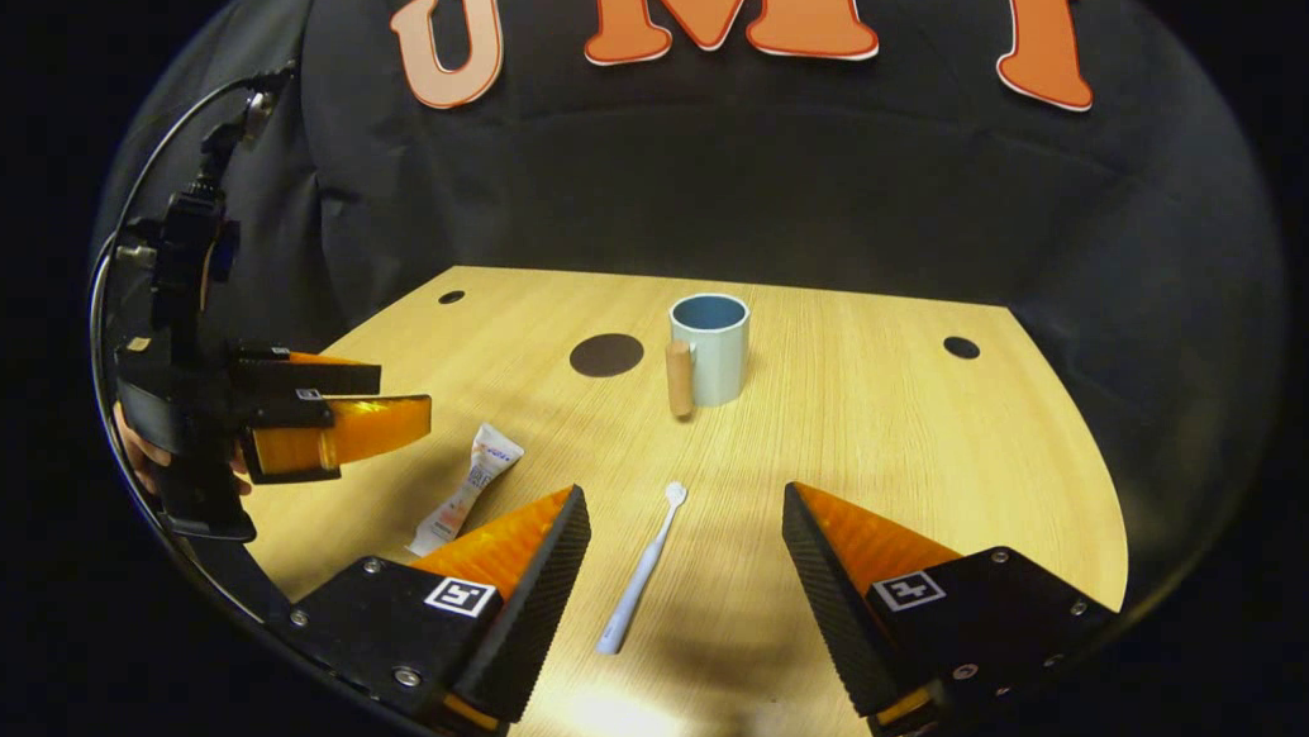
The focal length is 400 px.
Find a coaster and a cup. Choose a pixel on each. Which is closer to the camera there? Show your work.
Coaster: pixel (607, 353), depth: about 45.2 cm
Cup: pixel (710, 350), depth: about 33.7 cm
Compare the depths: 33.7 < 45.2
Closer to the camera: cup
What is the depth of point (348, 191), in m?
0.578
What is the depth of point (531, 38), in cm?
40.2
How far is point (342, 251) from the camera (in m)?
0.626
